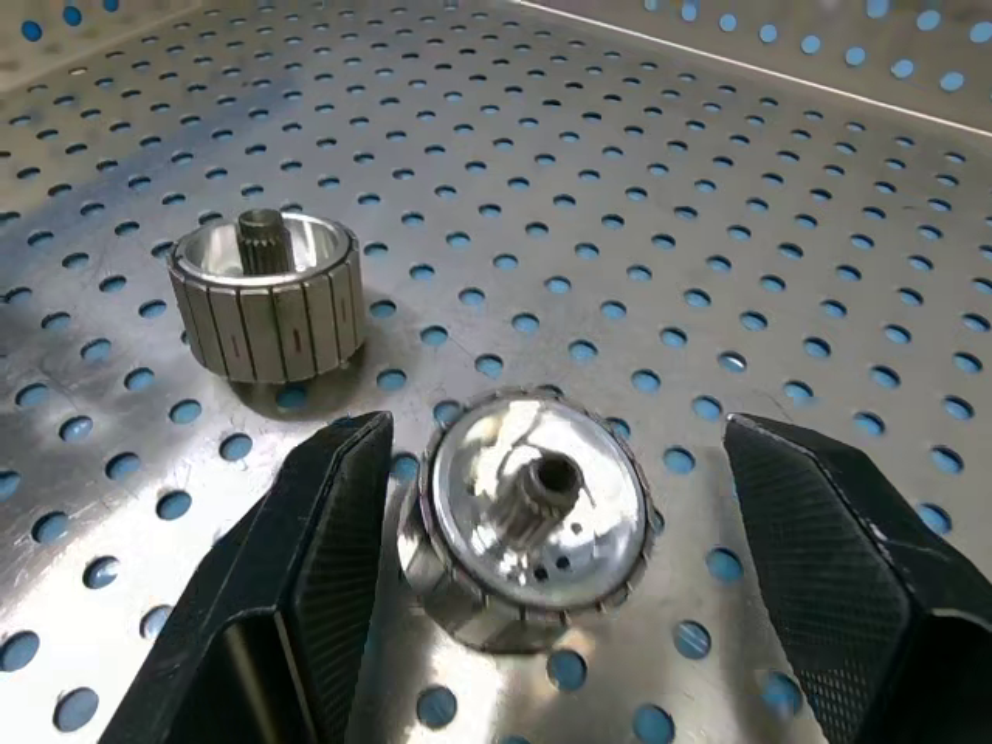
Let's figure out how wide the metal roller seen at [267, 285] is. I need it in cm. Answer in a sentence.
The estimated width of the metal roller seen at [267, 285] is 3.3 cm.
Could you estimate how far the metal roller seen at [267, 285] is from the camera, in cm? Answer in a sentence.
Judging by eye, the metal roller seen at [267, 285] is 10.7 cm from the camera.
